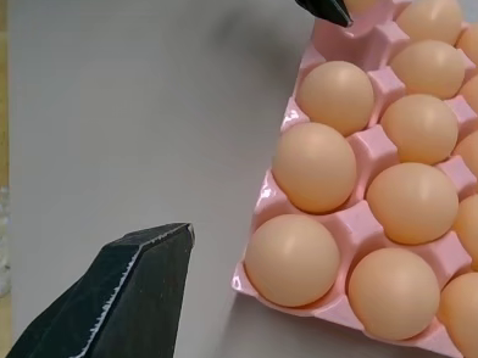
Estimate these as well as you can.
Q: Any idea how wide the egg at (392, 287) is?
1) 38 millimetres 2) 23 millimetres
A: 1
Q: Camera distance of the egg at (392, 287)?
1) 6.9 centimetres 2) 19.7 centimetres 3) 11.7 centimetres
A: 2
